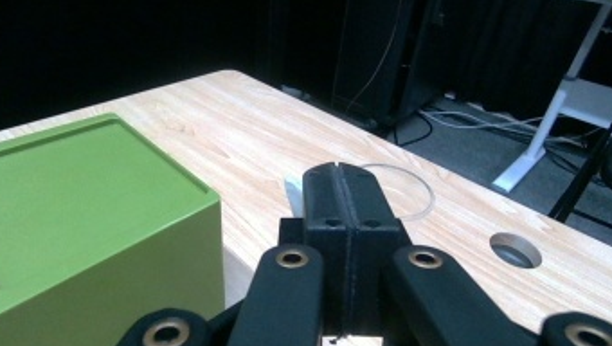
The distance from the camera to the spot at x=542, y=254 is 15.8 in.
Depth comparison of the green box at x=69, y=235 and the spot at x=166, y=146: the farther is the spot at x=166, y=146.
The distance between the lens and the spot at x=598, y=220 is 47.7 in.
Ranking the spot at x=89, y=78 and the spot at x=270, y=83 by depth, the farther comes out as the spot at x=270, y=83.
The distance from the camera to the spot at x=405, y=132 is 74.7 in.
